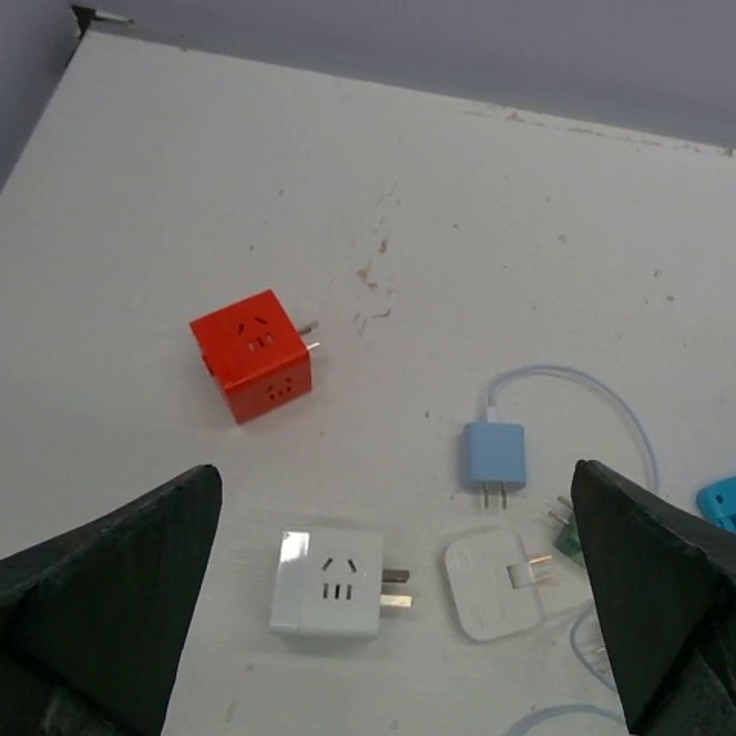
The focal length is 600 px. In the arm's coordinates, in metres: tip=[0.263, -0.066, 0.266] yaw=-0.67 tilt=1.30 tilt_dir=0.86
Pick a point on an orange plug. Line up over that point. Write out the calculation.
Orange plug: pixel (253, 351)
Going straight down, the gripper lands at: (364, 579)
Gap right in the image ≈ -0.076 m
Gap up in the image ≈ 0.138 m
Image right, in the arm's axes = (cos(yaw), sin(yaw)) = (cos(-0.67), sin(-0.67)) = (0.784, -0.621)
Image up, in the arm's axes = (-sin(yaw), cos(yaw)) = (0.621, 0.784)
Move = gap right * image right + gap up * image up = -0.076 * (0.784, -0.621) + 0.138 * (0.621, 0.784) = (0.026, 0.155) m
New position = tip + move = (0.263, -0.066) + (0.026, 0.155) = (0.289, 0.089) m
Distance to move = sqrt(0.026^2 + 0.155^2) = 0.157 m
Lined up before the move (within 0.02 m)? 0.157 >= 0.02, so no
